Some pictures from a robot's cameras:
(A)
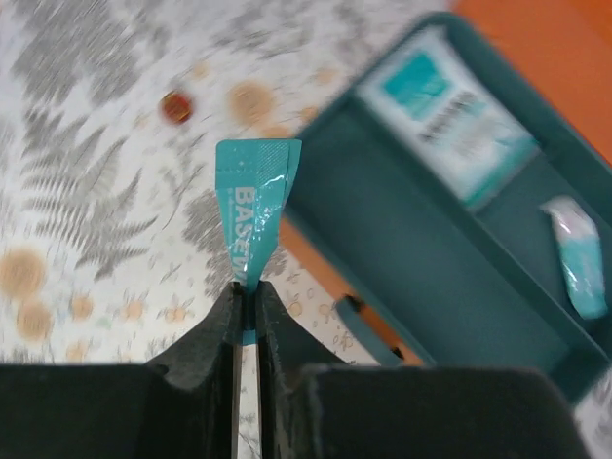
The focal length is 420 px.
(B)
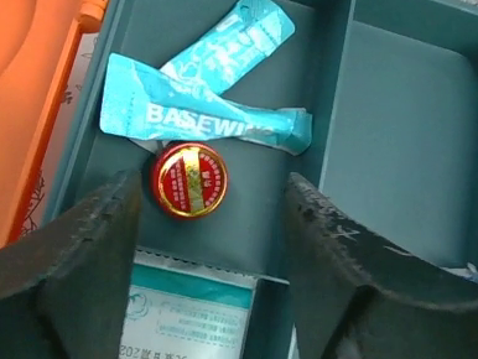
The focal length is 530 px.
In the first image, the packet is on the right.
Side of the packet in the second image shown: left.
